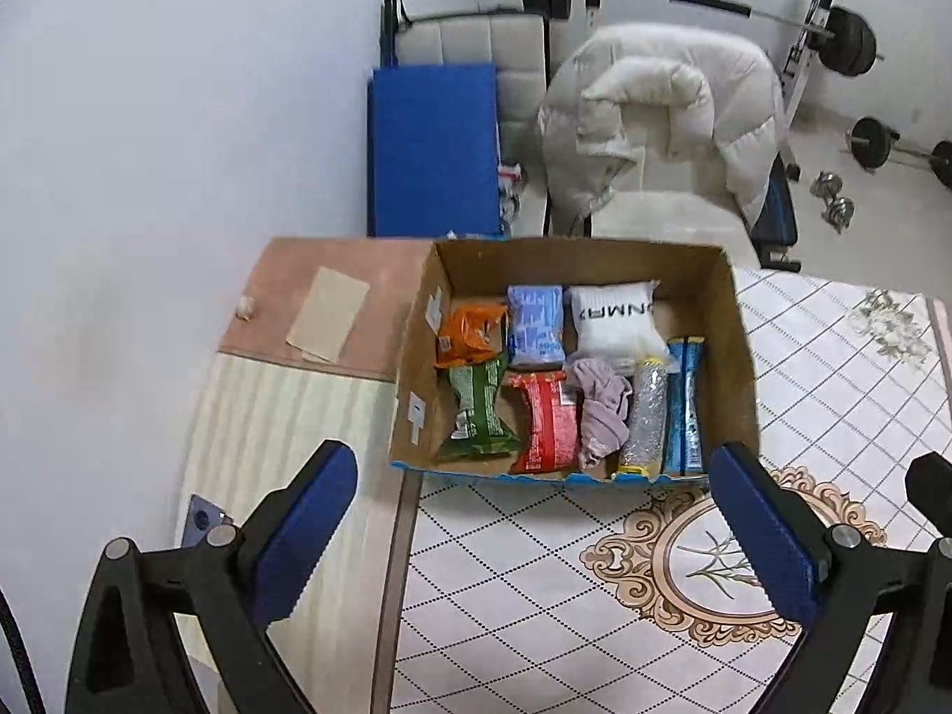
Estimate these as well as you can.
real length of the blue packet located at (x=533, y=307): 4 inches
dist the blue packet located at (x=533, y=307) to the orange snack packet located at (x=466, y=330): 3 inches
